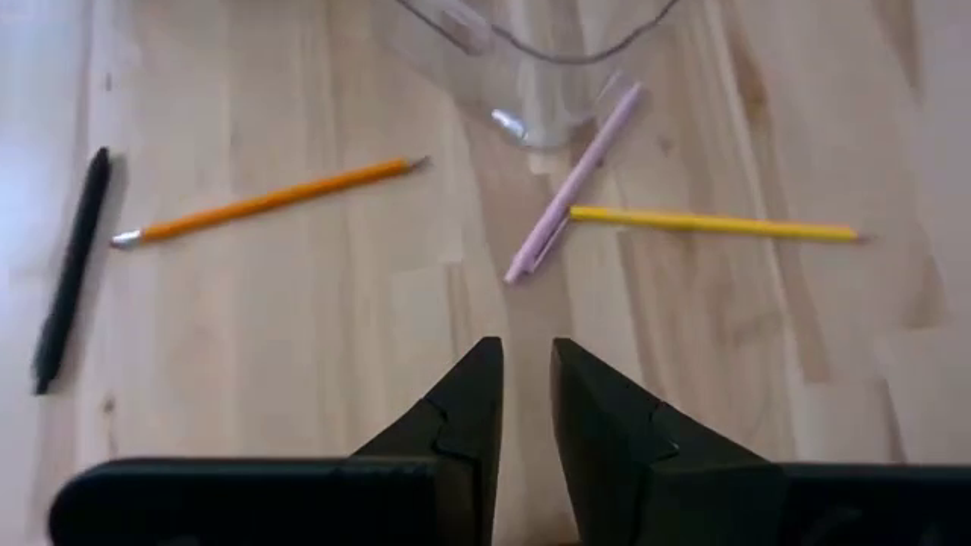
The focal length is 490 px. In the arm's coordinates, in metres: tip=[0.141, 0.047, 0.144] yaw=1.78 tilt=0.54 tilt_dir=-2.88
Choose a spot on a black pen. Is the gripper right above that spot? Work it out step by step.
Black pen: at (52, 343)
Spot straight below the gripper: (518, 369)
Error right in the image ≈ -0.261 m
Error up in the image ≈ 0.013 m
Image right, in the arm's axes = (cos(yaw), sin(yaw)) = (cos(1.78), sin(1.78)) = (-0.208, 0.978)
Image up, in the arm's axes = (-sin(yaw), cos(yaw)) = (-0.978, -0.208)
Move = error right × image right + error up × image up = -0.261 × (-0.208, 0.978) + 0.013 × (-0.978, -0.208) = (0.042, -0.258) m
Target = tip + move = (0.141, 0.047) + (0.042, -0.258) = (0.183, -0.211) m
Length of the move = √(0.042² + (-0.258)²) = 0.261 m
Lined up (within 0.02 m)? 0.261 ≥ 0.02, so no
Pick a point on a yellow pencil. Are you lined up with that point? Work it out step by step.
Yellow pencil: at (692, 222)
Spot straight below the gripper: (518, 369)
Error right in the image ≈ 0.100 m
Error up in the image ≈ 0.083 m
Image right, in the arm's axes = (cos(yaw), sin(yaw)) = (cos(1.78), sin(1.78)) = (-0.208, 0.978)
Image up, in the arm's axes = (-sin(yaw), cos(yaw)) = (-0.978, -0.208)
Move = error right × image right + error up × image up = 0.100 × (-0.208, 0.978) + 0.083 × (-0.978, -0.208) = (-0.102, 0.081) m
Target = tip + move = (0.141, 0.047) + (-0.102, 0.081) = (0.039, 0.128) m
Length of the move = √((-0.102)² + 0.081²) = 0.130 m
Lined up (within 0.02 m)? 0.130 ≥ 0.02, so no
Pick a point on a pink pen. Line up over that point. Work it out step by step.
Pink pen: at (551, 225)
Spot straight below the gripper: (518, 369)
Error right in the image ≈ 0.019 m
Error up in the image ≈ 0.082 m
Image right, in the arm's axes = (cos(yaw), sin(yaw)) = (cos(1.78), sin(1.78)) = (-0.208, 0.978)
Image up, in the arm's axes = (-sin(yaw), cos(yaw)) = (-0.978, -0.208)
Move = error right × image right + error up × image up = 0.019 × (-0.208, 0.978) + 0.082 × (-0.978, -0.208) = (-0.084, 0.002) m
Target = tip + move = (0.141, 0.047) + (-0.084, 0.002) = (0.057, 0.049) m
Length of the move = √((-0.084)² + 0.002²) = 0.084 m
Lined up to begin with (within 0.02 m)? 0.084 ≥ 0.02, so no
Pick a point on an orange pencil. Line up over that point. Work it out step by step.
Orange pencil: at (167, 229)
Spot straight below the gripper: (518, 369)
Error right in the image ≈ -0.205 m
Error up in the image ≈ 0.080 m
Image right, in the arm's axes = (cos(yaw), sin(yaw)) = (cos(1.78), sin(1.78)) = (-0.208, 0.978)
Image up, in the arm's axes = (-sin(yaw), cos(yaw)) = (-0.978, -0.208)
Move = error right × image right + error up × image up = -0.205 × (-0.208, 0.978) + 0.080 × (-0.978, -0.208) = (-0.036, -0.217) m
Target = tip + move = (0.141, 0.047) + (-0.036, -0.217) = (0.105, -0.170) m
Length of the move = √((-0.036)² + (-0.217)²) = 0.220 m
Lined up to begin with (within 0.02 m)? 0.220 ≥ 0.02, so no
